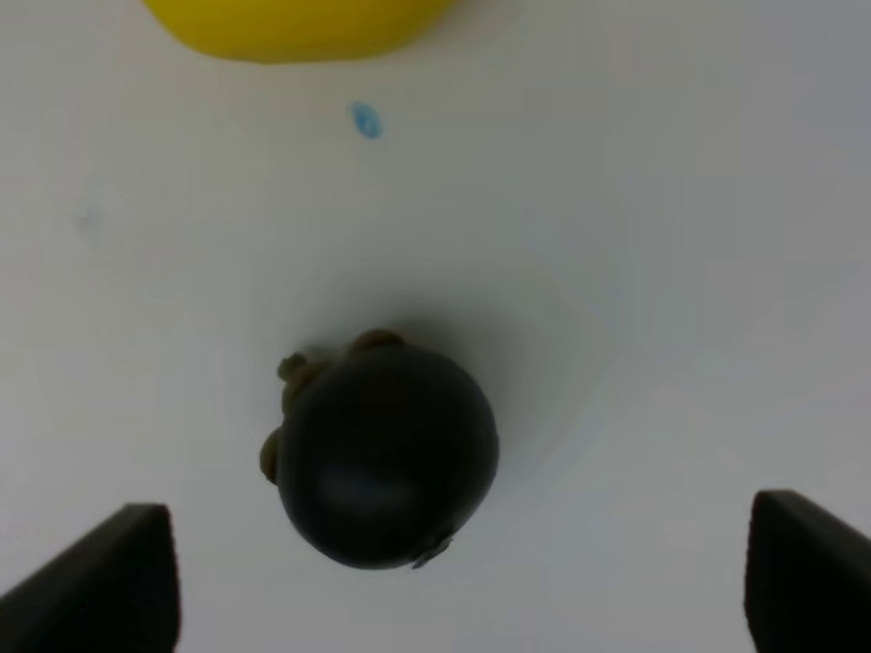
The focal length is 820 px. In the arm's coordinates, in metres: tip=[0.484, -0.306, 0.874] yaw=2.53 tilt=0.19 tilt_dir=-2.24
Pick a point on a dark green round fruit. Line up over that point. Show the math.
Dark green round fruit: at (388, 456)
Spot straight below the gripper: (446, 363)
Offset right in the image: about -0.016 m
Offset up in the image: about -0.020 m
Image right, in the arm's axes = (cos(yaw), sin(yaw)) = (cos(2.53), sin(2.53)) = (-0.819, 0.574)
Image up, in the arm's axes = (-sin(yaw), cos(yaw)) = (-0.574, -0.819)
Move = offset right * image right + offset up * image up = -0.016 * (-0.819, 0.574) + (-0.020) * (-0.574, -0.819) = (0.025, 0.007) m
New position = tip + move = (0.484, -0.306) + (0.025, 0.007) = (0.509, -0.299) m
Length of the move = sqrt(0.025^2 + 0.007^2) = 0.026 m
Lined up already (within 0.02 m)? 0.026 >= 0.02, so no
